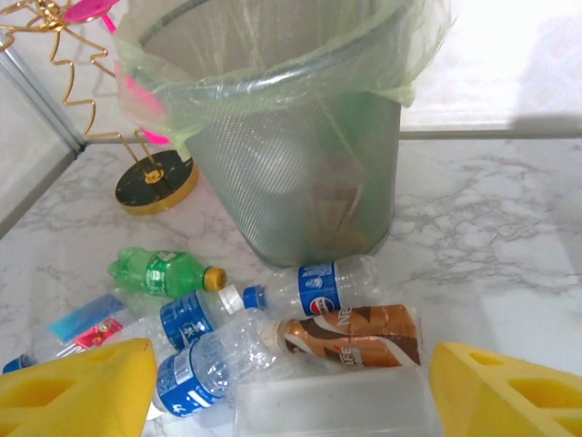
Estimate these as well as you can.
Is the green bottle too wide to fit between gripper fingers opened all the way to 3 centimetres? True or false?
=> true
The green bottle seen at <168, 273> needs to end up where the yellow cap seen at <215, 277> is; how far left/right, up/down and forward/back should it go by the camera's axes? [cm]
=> right 5.8 centimetres, down 0.4 centimetres and back 0.3 centimetres
